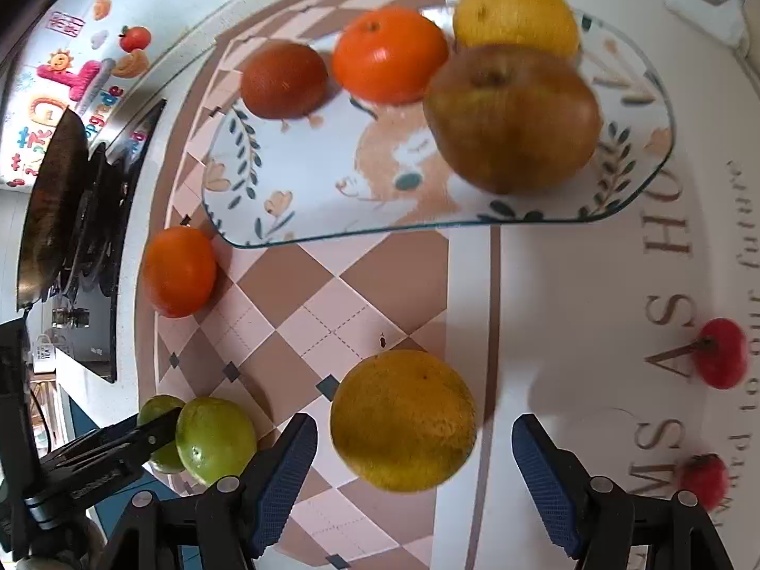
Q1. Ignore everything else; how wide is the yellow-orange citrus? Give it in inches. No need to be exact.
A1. 2 inches

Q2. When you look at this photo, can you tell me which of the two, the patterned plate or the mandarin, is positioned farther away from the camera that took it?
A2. the patterned plate

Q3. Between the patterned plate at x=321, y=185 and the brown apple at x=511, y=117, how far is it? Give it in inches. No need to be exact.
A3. 5 inches

